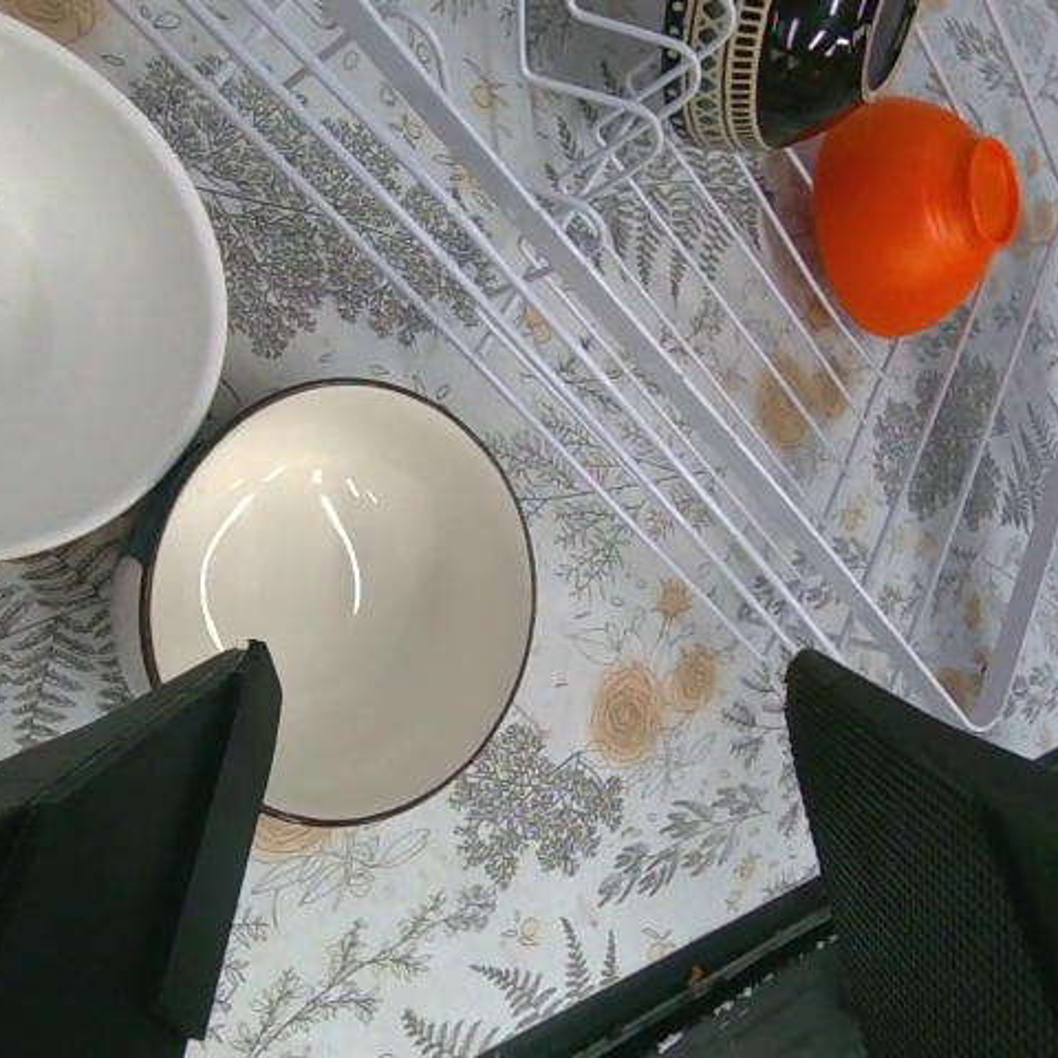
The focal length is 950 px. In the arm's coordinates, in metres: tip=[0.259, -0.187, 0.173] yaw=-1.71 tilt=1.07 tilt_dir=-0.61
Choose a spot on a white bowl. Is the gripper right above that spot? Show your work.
White bowl: at (329, 538)
Going straight down, the gripper lands at: (194, 617)
Gap right in the picture ≈ 0.045 m
Gap up in the picture ≈ 0.023 m
Picture right, in the arm's axes = (cos(yaw), sin(yaw)) = (cos(-1.71), sin(-1.71)) = (-0.139, -0.990)
Picture up, in the arm's axes = (-sin(yaw), cos(yaw)) = (0.990, -0.139)
Move = gap right * picture right + gap up * picture up = 0.045 * (-0.139, -0.990) + 0.023 * (0.990, -0.139) = (0.017, -0.048) m
Target = tip + move = (0.259, -0.187) + (0.017, -0.048) = (0.276, -0.235) m
Length of the move = sqrt(0.017^2 + (-0.048)^2) = 0.051 m
Lined up (within 0.02 m)? 0.051 >= 0.02, so no
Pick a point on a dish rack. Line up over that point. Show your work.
Dish rack: at (477, 247)
Going straight down, the gripper lands at: (194, 617)
Gap right in the picture ≈ 0.106 m
Gap up in the picture ≈ 0.130 m
Picture right, in the arm's axes = (cos(yaw), sin(yaw)) = (cos(-1.71), sin(-1.71)) = (-0.139, -0.990)
Picture up, in the arm's axes = (-sin(yaw), cos(yaw)) = (0.990, -0.139)
Move = gap right * picture right + gap up * picture up = 0.106 * (-0.139, -0.990) + 0.130 * (0.990, -0.139) = (0.114, -0.123) m
Target = tip + move = (0.259, -0.187) + (0.114, -0.123) = (0.373, -0.310) m
Length of the move = sqrt(0.114^2 + (-0.123)^2) = 0.168 m
Lined up before the move (within 0.02 m)? 0.168 >= 0.02, so no
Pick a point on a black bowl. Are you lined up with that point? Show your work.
Black bowl: at (810, 56)
Going straight down, the gripper lands at: (194, 617)
Gap right in the picture ≈ 0.170 m
Gap up in the picture ≈ 0.182 m
Picture right, in the arm's axes = (cos(yaw), sin(yaw)) = (cos(-1.71), sin(-1.71)) = (-0.139, -0.990)
Picture up, in the arm's axes = (-sin(yaw), cos(yaw)) = (0.990, -0.139)
Move = gap right * picture right + gap up * picture up = 0.170 * (-0.139, -0.990) + 0.182 * (0.990, -0.139) = (0.157, -0.194) m
Target = tip + move = (0.259, -0.187) + (0.157, -0.194) = (0.416, -0.381) m
Length of the move = sqrt(0.157^2 + (-0.194)^2) = 0.250 m
Lined up (within 0.02 m)? 0.250 >= 0.02, so no
